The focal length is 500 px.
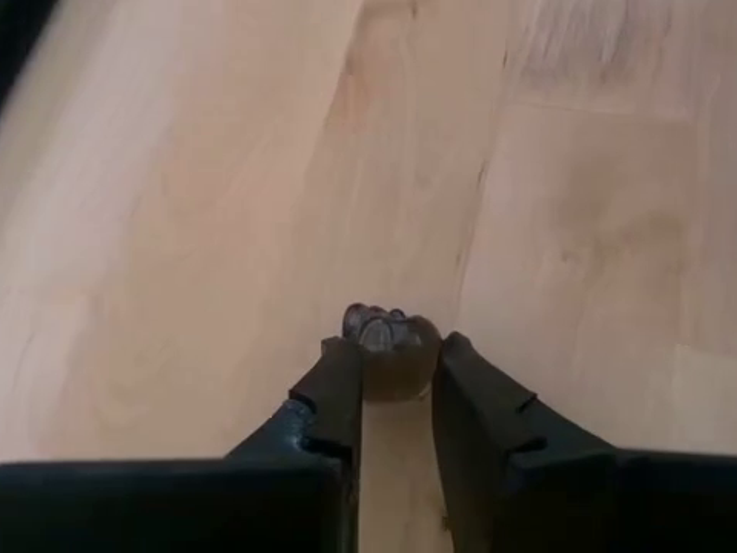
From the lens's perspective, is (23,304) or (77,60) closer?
(23,304)

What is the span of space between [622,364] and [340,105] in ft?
0.33

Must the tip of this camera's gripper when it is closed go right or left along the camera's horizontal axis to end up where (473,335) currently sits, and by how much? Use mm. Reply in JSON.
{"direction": "right", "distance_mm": 19}

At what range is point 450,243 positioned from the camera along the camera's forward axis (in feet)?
0.41

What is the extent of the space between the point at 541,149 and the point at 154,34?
0.432ft

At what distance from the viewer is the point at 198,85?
0.509 ft

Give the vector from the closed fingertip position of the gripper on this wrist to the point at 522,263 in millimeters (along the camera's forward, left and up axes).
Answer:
(12, -31, 23)

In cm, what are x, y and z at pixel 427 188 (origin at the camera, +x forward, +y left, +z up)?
(13.2, -1.5, 2.3)

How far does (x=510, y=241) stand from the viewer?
12.3 centimetres

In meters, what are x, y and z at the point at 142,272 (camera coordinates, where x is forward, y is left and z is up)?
(0.137, 0.064, 0.001)

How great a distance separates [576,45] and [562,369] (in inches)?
3.50

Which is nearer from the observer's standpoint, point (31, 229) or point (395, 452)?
point (395, 452)

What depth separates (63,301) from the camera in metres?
0.14

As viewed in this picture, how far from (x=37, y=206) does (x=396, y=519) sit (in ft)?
0.46

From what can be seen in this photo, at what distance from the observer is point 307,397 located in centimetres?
7.6

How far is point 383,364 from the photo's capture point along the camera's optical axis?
0.338 ft

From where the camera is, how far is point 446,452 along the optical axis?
0.291 feet

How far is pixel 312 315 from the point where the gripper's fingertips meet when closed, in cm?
2.7

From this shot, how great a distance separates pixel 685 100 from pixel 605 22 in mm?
31

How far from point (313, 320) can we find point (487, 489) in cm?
6.6

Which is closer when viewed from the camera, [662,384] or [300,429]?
[300,429]

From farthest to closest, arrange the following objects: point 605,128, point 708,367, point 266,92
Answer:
point 266,92 > point 605,128 > point 708,367

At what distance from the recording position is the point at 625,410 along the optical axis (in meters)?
0.11

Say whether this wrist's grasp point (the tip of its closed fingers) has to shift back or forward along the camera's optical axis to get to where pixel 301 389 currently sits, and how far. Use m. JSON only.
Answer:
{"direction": "back", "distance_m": 0.031}

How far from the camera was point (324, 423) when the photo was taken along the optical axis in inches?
2.64

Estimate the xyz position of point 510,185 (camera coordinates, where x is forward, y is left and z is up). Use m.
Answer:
(0.128, -0.036, 0.023)

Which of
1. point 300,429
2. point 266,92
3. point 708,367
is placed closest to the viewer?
point 300,429
